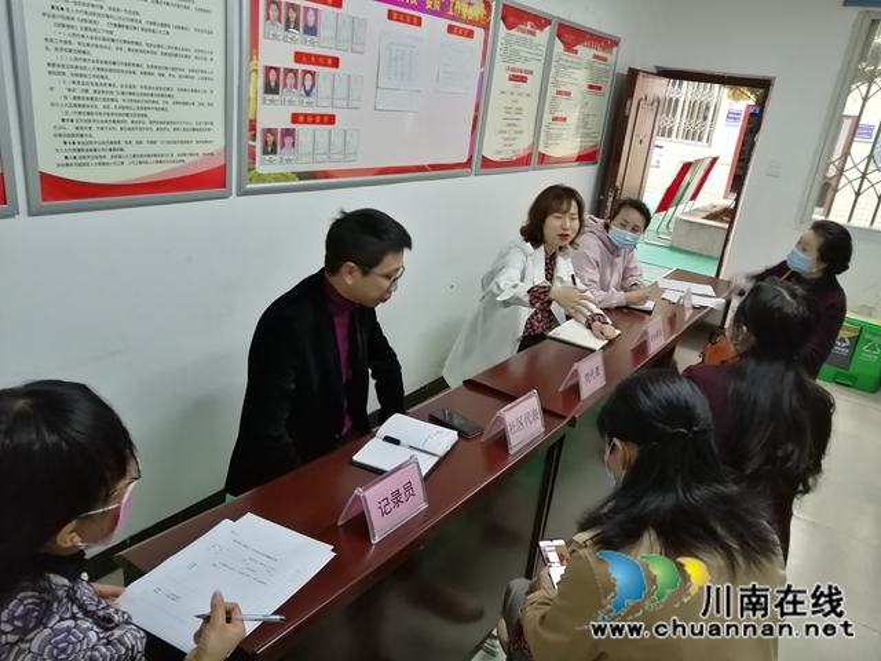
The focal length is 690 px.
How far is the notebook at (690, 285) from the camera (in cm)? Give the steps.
Endpoints: (657, 282), (714, 292)
Physical size ≈ 33.4 cm
Size in pixels = √((714 - 657)² + (292 - 282)²) = 58 px
Depth = focal length × physical size / size in pixels = 690 × 33.4 / 58 = 397.3 cm
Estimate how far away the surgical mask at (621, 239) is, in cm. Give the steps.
Endpoints: (607, 233), (637, 244)
Physical size ≈ 15.4 cm
Size in pixels = √((637 - 607)² + (244 - 233)²) = 32 px
Depth = focal length × physical size / size in pixels = 690 × 15.4 / 32 = 332.1 cm
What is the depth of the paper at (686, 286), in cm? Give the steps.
Endpoints: (657, 282), (714, 292)
Physical size ≈ 33.4 cm
Size in pixels = √((714 - 657)² + (292 - 282)²) = 58 px
Depth = focal length × physical size / size in pixels = 690 × 33.4 / 58 = 397.3 cm
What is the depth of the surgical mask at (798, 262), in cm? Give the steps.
Endpoints: (788, 253), (813, 270)
Physical size ≈ 14.0 cm
Size in pixels = √((813 - 788)² + (270 - 253)²) = 30 px
Depth = focal length × physical size / size in pixels = 690 × 14.0 / 30 = 322.0 cm
